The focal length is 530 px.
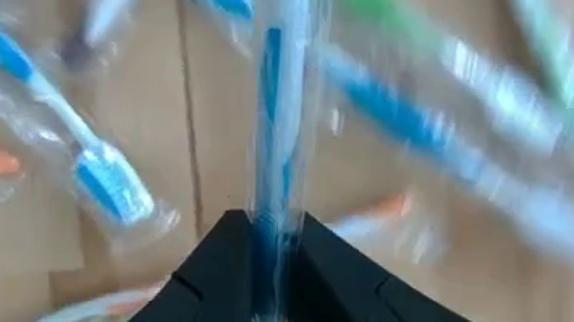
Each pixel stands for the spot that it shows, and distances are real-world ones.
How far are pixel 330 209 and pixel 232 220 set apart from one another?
0.106 meters

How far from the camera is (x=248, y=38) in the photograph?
0.190 m

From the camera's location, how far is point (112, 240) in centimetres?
19.0

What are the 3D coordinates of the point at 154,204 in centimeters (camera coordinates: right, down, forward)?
(-4.9, 1.6, 19.2)

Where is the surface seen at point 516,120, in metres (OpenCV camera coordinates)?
(0.083, -0.015, 0.201)

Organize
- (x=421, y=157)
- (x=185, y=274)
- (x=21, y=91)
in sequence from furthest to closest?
(x=421, y=157), (x=21, y=91), (x=185, y=274)

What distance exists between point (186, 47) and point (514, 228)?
14.2 cm

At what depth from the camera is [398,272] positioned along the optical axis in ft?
0.684

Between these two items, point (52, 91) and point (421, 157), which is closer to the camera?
point (52, 91)

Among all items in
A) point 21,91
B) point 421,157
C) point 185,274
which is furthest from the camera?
point 421,157

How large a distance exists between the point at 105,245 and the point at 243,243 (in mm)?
120

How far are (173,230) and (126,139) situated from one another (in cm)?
3.8

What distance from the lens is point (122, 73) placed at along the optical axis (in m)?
0.187

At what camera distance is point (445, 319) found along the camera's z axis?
0.219 ft

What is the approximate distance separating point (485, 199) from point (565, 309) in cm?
5.7

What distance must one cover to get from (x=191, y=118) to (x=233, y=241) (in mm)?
112

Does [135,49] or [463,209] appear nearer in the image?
[135,49]

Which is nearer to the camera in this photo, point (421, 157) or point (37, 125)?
point (37, 125)

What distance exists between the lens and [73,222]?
0.616 feet

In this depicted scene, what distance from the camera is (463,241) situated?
21.1cm

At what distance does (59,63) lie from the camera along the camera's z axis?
0.182 m

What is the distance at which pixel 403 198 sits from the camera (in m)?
0.203

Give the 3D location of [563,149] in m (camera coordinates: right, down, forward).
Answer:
(0.103, -0.004, 0.209)
